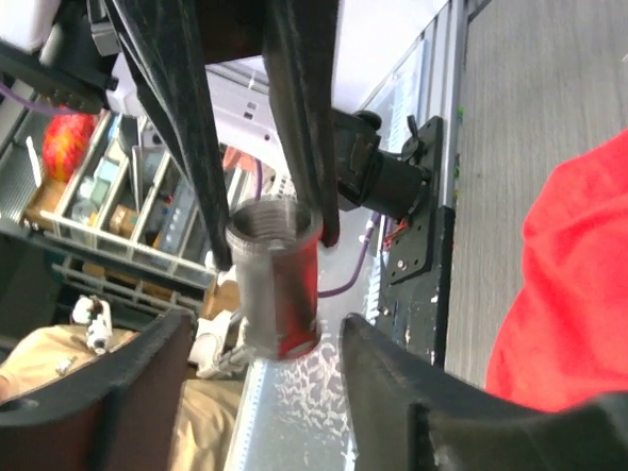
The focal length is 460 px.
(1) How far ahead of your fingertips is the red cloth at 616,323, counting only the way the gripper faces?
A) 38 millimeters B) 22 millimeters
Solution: A) 38 millimeters
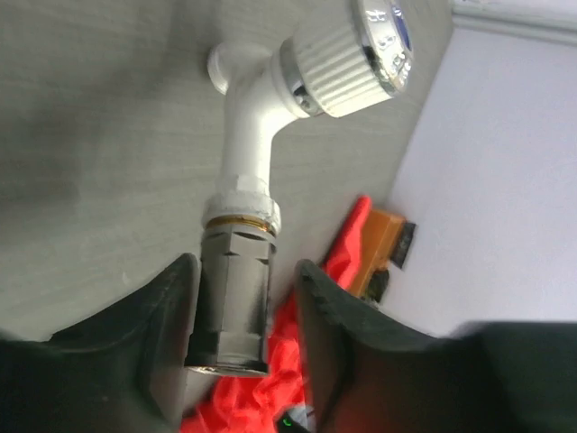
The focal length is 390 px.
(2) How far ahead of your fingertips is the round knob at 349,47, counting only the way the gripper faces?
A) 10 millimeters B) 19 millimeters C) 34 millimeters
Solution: C) 34 millimeters
